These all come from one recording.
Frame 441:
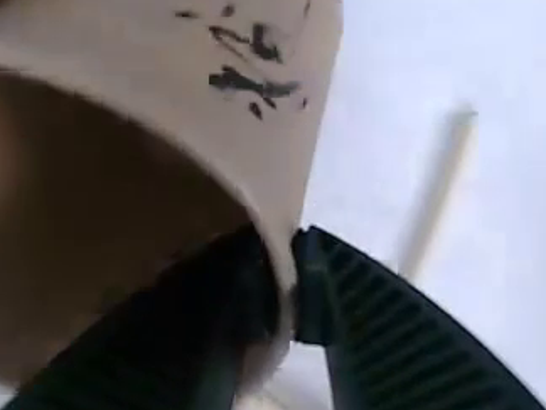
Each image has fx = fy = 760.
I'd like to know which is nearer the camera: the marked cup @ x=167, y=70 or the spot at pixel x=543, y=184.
The marked cup @ x=167, y=70.
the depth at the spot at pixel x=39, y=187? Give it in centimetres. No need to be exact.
Around 16 cm.
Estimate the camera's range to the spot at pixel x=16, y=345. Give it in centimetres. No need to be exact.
Around 14 cm.
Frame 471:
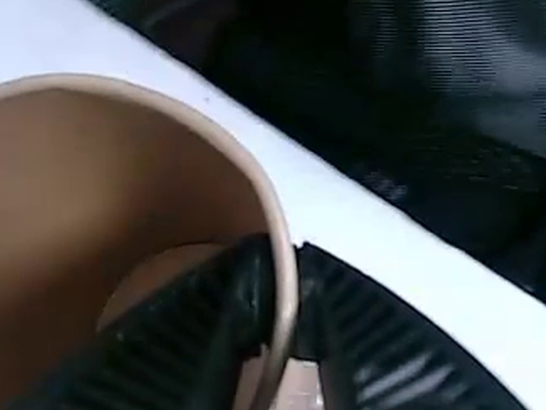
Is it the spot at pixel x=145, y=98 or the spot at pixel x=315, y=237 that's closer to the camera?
The spot at pixel x=145, y=98.
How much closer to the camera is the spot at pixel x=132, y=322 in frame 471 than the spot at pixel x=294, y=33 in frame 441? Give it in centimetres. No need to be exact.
4 cm.
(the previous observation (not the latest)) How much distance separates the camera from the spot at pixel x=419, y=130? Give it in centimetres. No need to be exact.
Around 21 cm.
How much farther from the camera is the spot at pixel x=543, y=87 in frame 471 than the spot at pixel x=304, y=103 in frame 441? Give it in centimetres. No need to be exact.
51 cm.
